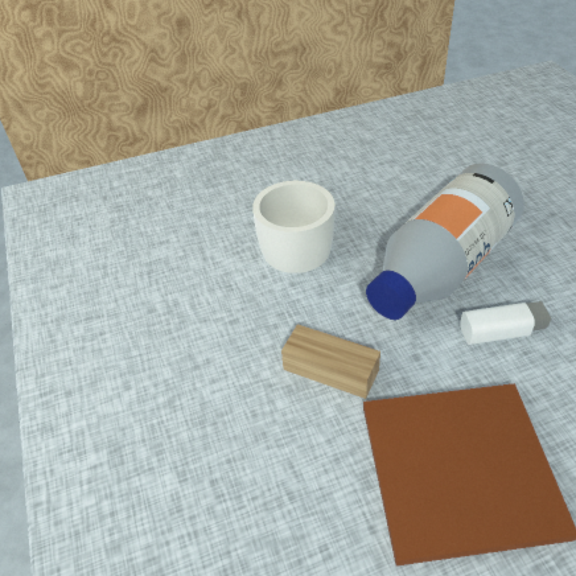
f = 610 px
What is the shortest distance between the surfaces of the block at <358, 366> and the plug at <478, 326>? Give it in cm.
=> 6
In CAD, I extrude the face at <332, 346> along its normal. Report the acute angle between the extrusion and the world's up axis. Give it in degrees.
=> 0
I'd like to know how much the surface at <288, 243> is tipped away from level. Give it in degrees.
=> 89
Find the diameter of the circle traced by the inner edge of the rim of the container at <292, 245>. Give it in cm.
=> 5
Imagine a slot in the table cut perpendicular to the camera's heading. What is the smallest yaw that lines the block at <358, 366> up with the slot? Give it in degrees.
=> 26
